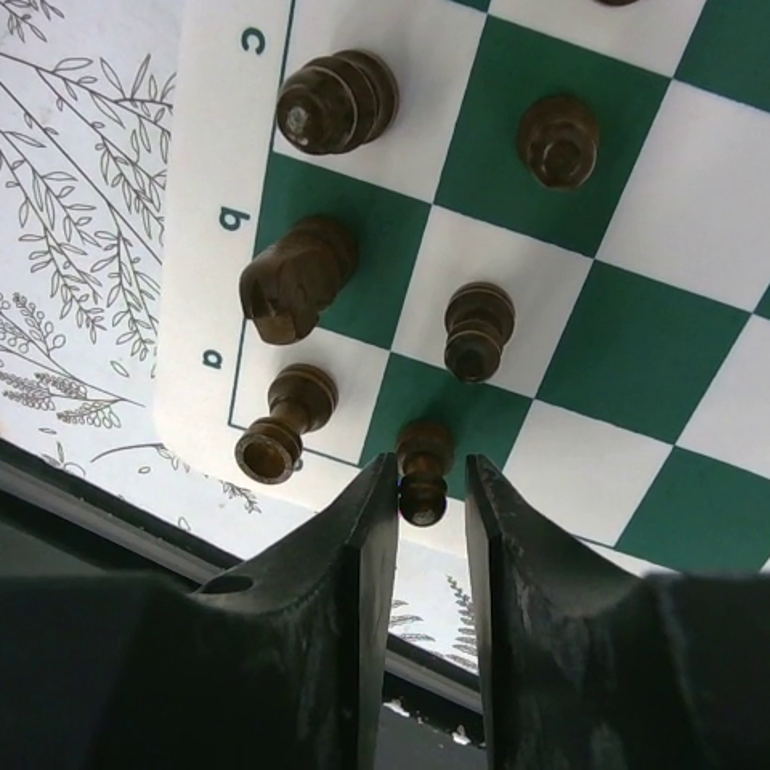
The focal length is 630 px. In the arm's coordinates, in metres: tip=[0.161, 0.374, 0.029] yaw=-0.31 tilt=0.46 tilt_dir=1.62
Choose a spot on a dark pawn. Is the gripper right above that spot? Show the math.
Dark pawn: pixel (425, 441)
Going straight down, the gripper lands at: (427, 473)
Gap right in the image ≈ -0.002 m
Gap up in the image ≈ 0.004 m
Image right, in the arm's axes = (cos(yaw), sin(yaw)) = (cos(-0.31), sin(-0.31)) = (0.952, -0.305)
Image up, in the arm's axes = (-sin(yaw), cos(yaw)) = (0.305, 0.952)
Move = gap right * image right + gap up * image up = -0.002 * (0.952, -0.305) + 0.004 * (0.305, 0.952) = (-0.001, 0.004) m
Goal = tip + move = (0.161, 0.374) + (-0.001, 0.004) = (0.160, 0.378) m
Length of the move = sqrt((-0.001)^2 + 0.004^2) = 0.004 m
Lined up (within 0.02 m)? 0.004 < 0.02, so yes
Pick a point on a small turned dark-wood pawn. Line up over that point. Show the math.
Small turned dark-wood pawn: pixel (302, 393)
Going straight down, the gripper lands at: (427, 473)
Gap right in the image ≈ -0.031 m
Gap up in the image ≈ 0.016 m
Image right, in the arm's axes = (cos(yaw), sin(yaw)) = (cos(-0.31), sin(-0.31)) = (0.952, -0.305)
Image up, in the arm's axes = (-sin(yaw), cos(yaw)) = (0.305, 0.952)
Move = gap right * image right + gap up * image up = -0.031 * (0.952, -0.305) + 0.016 * (0.305, 0.952) = (-0.025, 0.025) m
Goal = tip + move = (0.161, 0.374) + (-0.025, 0.025) = (0.136, 0.399) m
Length of the move = sqrt((-0.025)^2 + 0.025^2) = 0.035 m
Lined up already (within 0.02 m)? 0.035 >= 0.02, so no
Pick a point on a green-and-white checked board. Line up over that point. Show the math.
Green-and-white checked board: pixel (714, 393)
Going straight down, the gripper lands at: (427, 473)
Gap right in the image ≈ 0.066 m
Gap up in the image ≈ 0.018 m
Image right, in the arm's axes = (cos(yaw), sin(yaw)) = (cos(-0.31), sin(-0.31)) = (0.952, -0.305)
Image up, in the arm's axes = (-sin(yaw), cos(yaw)) = (0.305, 0.952)
Move = gap right * image right + gap up * image up = 0.066 * (0.952, -0.305) + 0.018 * (0.305, 0.952) = (0.068, -0.003) m
Goal = tip + move = (0.161, 0.374) + (0.068, -0.003) = (0.229, 0.371) m
Length of the move = sqrt(0.068^2 + (-0.003)^2) = 0.068 m
Lined up already (within 0.02 m)? 0.068 >= 0.02, so no
